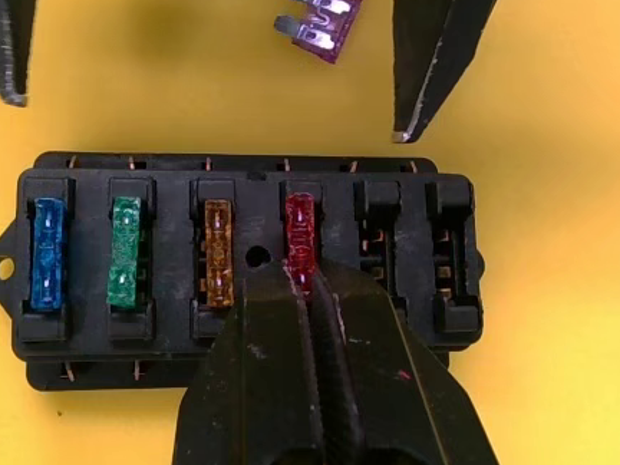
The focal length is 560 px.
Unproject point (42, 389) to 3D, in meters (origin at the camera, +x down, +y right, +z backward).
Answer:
(0.033, -0.056, -0.111)

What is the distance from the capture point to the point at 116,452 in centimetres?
12.0

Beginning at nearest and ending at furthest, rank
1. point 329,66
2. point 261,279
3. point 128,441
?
point 261,279, point 128,441, point 329,66

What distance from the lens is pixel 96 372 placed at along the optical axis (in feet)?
0.369

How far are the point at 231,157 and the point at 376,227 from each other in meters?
0.038

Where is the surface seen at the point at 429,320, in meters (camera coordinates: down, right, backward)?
(0.017, 0.023, -0.113)

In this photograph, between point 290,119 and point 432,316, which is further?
point 290,119

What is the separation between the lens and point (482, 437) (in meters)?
0.064

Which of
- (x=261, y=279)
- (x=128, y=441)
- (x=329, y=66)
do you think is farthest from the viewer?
(x=329, y=66)

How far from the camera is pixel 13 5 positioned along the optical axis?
0.280 ft

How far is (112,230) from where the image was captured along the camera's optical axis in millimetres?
98

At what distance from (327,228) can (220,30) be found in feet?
0.215

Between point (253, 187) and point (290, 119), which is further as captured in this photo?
point (290, 119)

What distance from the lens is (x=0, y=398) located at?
11.6 centimetres

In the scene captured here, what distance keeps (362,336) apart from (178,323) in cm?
4.5

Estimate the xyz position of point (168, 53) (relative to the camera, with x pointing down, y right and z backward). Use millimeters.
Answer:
(-45, -36, -138)

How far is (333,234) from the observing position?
0.366 feet

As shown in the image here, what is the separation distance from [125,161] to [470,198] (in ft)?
0.242

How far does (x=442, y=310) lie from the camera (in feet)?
0.362

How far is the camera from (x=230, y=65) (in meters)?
0.141
